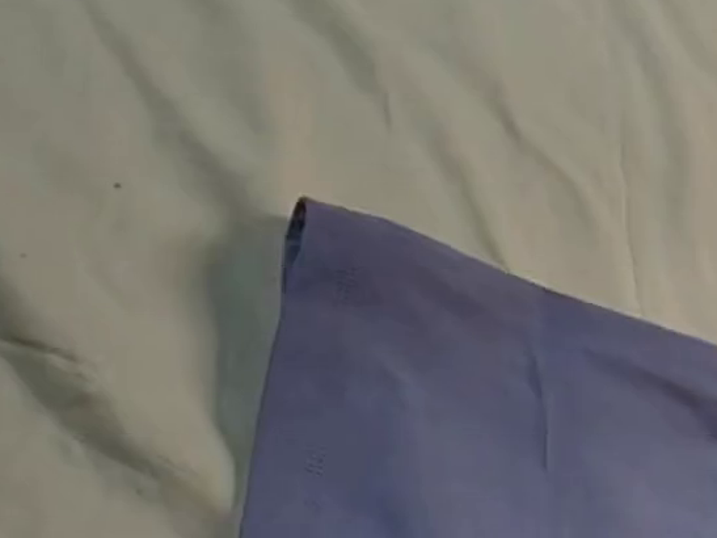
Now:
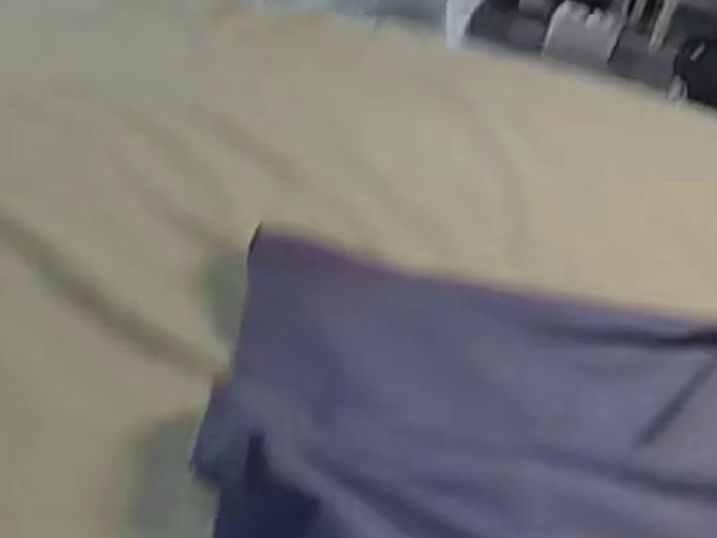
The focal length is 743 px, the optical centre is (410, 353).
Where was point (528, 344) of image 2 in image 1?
[686, 449]
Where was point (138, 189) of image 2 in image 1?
[121, 73]
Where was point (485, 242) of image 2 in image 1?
[634, 224]
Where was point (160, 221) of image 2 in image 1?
[147, 143]
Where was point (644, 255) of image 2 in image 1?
out of view
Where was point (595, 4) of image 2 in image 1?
out of view
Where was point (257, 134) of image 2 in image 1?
out of view
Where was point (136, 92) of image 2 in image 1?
out of view
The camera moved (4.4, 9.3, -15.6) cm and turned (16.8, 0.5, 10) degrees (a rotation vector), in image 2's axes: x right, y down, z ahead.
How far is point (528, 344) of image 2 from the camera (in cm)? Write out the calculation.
In image 1: (686, 449)
Lens distortion: too large to triangulate
Depth ~ 39.0 cm
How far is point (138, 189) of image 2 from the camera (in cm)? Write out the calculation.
In image 1: (121, 73)
Lens distortion: too large to triangulate
Depth ~ 42.9 cm
